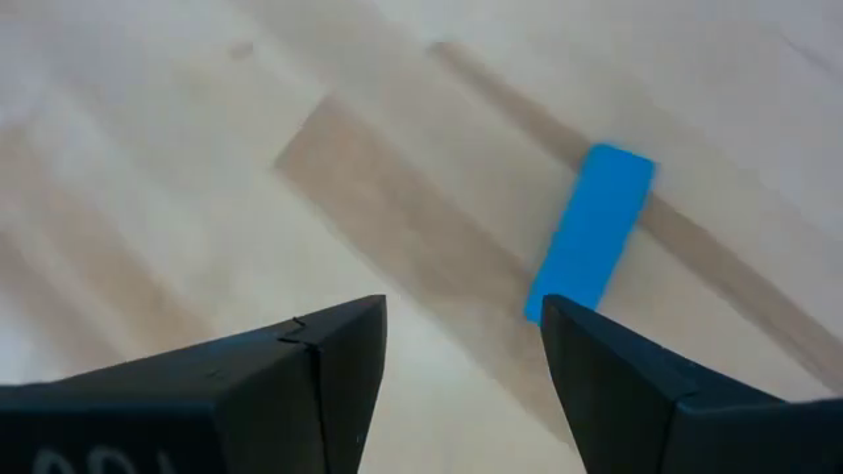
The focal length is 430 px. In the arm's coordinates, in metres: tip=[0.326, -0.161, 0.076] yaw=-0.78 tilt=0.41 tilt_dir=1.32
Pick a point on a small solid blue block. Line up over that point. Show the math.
Small solid blue block: pixel (615, 175)
Going straight down, the gripper lands at: (489, 284)
Error right in the image ~ 0.050 m
Error up in the image ~ 0.045 m
Image right, in the arm's axes = (cos(yaw), sin(yaw)) = (cos(-0.78), sin(-0.78)) = (0.711, -0.703)
Image up, in the arm's axes = (-sin(yaw), cos(yaw)) = (0.703, 0.711)
Move = error right * image right + error up * image up = 0.050 * (0.711, -0.703) + 0.045 * (0.703, 0.711) = (0.067, -0.003) m
New position = tip + move = (0.326, -0.161) + (0.067, -0.003) = (0.393, -0.164) m
Length of the move = sqrt(0.067**2 + (-0.003)**2) = 0.067 m
Lined up already (within 0.02 m)? 0.067 >= 0.02, so no
